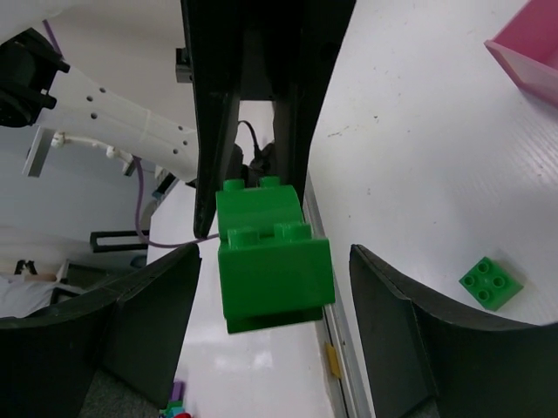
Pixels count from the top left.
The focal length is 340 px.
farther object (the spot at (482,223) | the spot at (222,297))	the spot at (482,223)
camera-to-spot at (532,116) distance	0.306 meters
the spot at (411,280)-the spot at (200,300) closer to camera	the spot at (411,280)
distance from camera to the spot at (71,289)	2.231 meters
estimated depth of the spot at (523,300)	0.271 meters
